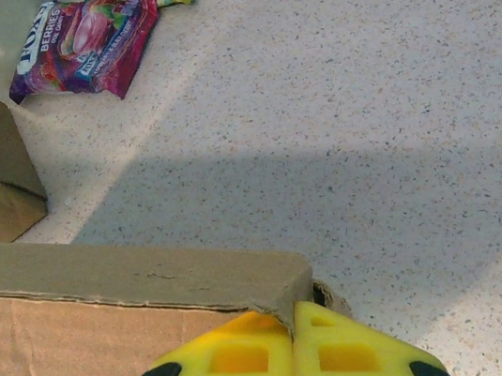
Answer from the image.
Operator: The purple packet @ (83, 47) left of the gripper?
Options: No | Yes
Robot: Yes
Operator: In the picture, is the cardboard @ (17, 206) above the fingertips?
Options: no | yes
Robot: yes
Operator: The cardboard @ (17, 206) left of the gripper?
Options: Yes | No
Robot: Yes
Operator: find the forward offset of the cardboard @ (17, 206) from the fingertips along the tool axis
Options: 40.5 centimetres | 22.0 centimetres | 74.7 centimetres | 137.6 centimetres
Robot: 22.0 centimetres
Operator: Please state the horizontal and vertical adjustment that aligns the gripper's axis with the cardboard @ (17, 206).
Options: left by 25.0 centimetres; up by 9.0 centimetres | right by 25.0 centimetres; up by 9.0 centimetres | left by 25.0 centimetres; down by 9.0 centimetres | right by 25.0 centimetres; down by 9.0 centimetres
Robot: left by 25.0 centimetres; down by 9.0 centimetres
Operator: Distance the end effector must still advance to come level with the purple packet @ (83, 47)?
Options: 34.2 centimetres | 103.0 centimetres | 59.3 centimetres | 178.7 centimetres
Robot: 34.2 centimetres
